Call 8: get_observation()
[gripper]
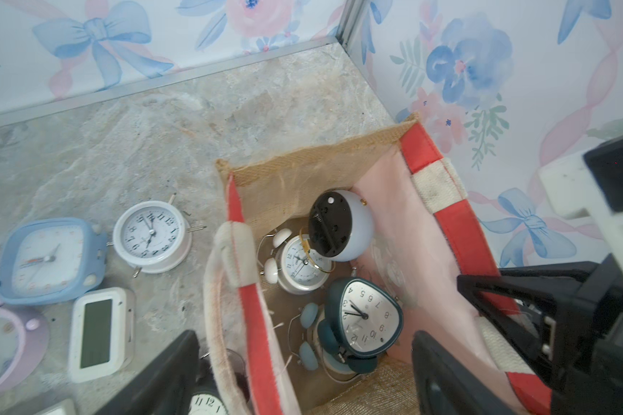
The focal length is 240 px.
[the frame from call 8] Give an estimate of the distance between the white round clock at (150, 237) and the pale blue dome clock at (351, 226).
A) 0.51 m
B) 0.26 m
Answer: B
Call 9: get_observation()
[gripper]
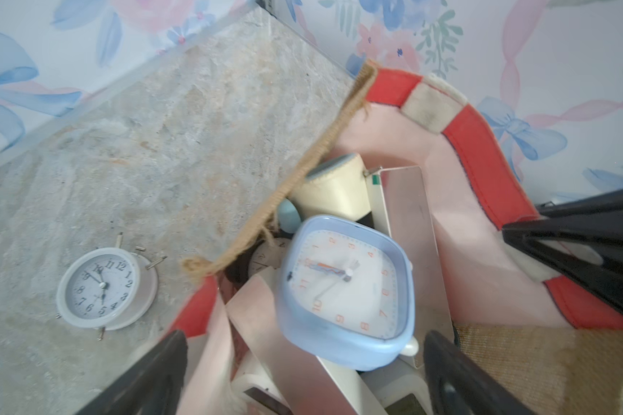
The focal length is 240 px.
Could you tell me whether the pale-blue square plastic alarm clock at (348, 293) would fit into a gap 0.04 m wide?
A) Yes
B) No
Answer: B
